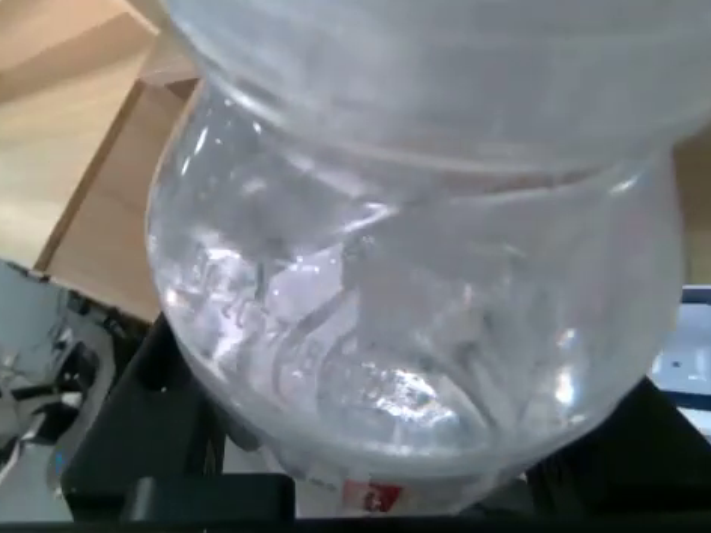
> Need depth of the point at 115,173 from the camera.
0.705 m
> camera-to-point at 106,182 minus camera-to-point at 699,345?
0.298 m
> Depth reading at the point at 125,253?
0.737 m
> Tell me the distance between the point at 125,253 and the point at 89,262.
0.056 m
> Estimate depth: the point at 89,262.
0.697 m
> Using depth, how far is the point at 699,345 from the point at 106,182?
0.721 m
